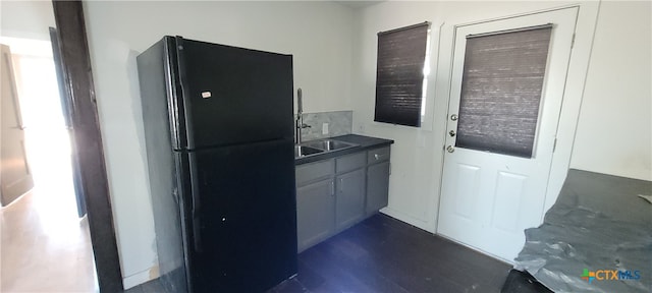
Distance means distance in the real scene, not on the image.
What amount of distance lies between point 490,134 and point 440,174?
588mm

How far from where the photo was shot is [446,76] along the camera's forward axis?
2453 millimetres

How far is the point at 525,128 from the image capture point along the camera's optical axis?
6.83 ft

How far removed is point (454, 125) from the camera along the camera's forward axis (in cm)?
247

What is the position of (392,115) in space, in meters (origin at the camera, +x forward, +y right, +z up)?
(2.89, 0.70, 0.33)

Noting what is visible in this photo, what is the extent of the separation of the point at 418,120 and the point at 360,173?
77 cm

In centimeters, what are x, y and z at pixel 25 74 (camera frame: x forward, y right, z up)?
(415, -454, 109)

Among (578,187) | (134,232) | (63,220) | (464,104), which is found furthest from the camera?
(63,220)

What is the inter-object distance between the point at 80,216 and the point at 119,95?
7.21 feet

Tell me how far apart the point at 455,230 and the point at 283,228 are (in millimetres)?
1711

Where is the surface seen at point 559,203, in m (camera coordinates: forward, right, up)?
(1.27, 1.09, -0.27)

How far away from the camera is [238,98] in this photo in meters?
1.52

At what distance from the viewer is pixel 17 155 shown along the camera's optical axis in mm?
3521

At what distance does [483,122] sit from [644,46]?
0.96 m

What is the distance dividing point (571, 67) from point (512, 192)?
1.00 meters

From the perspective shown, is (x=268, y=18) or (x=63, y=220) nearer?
(x=268, y=18)

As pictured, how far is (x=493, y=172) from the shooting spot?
2.31 meters

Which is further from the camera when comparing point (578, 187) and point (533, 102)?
point (533, 102)

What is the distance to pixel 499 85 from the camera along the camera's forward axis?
2148 mm

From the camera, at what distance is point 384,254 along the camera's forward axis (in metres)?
2.42

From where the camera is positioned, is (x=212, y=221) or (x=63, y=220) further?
(x=63, y=220)

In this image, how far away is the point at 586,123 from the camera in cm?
185

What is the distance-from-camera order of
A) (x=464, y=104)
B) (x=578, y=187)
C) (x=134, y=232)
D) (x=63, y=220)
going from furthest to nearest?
(x=63, y=220), (x=464, y=104), (x=134, y=232), (x=578, y=187)
